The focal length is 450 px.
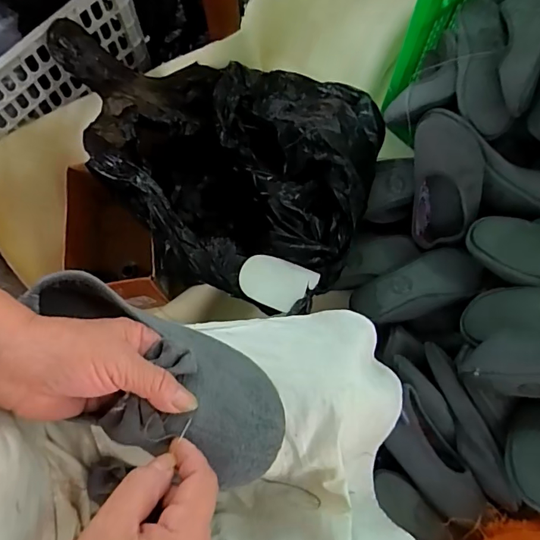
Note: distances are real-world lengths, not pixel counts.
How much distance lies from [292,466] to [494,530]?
368 millimetres

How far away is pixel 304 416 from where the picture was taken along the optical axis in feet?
1.195

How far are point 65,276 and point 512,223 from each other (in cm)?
61.6

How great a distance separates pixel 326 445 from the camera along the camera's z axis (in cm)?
37.3

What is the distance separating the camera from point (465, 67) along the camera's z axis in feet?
2.351

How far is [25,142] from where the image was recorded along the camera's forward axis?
81.0 cm

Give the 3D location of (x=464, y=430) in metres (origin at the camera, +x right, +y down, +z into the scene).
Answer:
(0.273, 0.226, 0.639)

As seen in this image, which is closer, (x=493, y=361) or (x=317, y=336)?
(x=317, y=336)

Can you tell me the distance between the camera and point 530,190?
0.691 meters

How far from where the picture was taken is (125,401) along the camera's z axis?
1.031ft

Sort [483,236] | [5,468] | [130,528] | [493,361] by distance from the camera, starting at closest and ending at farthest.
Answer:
[130,528] → [5,468] → [493,361] → [483,236]

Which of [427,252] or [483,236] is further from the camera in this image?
[427,252]

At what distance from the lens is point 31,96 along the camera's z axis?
79.3 centimetres

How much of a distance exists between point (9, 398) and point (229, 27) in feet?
2.297

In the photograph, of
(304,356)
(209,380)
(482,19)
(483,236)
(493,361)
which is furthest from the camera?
(482,19)

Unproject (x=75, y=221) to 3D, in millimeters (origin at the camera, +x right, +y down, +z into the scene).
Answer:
(-347, -86, 811)

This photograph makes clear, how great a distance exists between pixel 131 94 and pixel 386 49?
0.545m

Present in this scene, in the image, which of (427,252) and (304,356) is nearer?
(304,356)

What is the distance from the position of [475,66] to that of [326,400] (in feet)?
2.001

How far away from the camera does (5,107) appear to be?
30.36 inches

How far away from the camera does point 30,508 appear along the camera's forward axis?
0.288m

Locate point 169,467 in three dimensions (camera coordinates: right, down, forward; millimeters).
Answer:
(-64, 125, 289)

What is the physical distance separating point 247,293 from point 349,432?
26.0 cm
